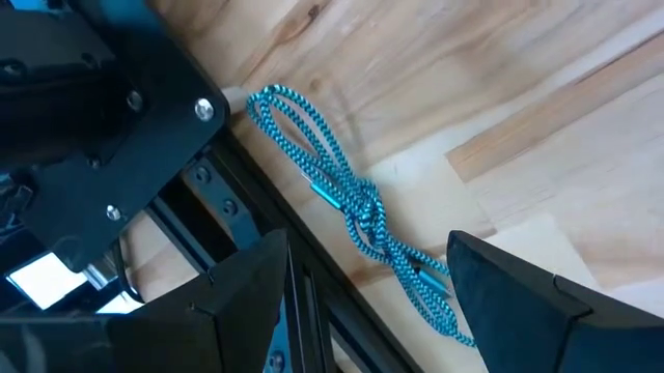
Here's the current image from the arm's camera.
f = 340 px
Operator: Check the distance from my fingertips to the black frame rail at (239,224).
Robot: About 0.089 m straight-line.
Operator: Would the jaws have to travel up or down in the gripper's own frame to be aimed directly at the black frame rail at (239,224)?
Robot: Move the gripper down.
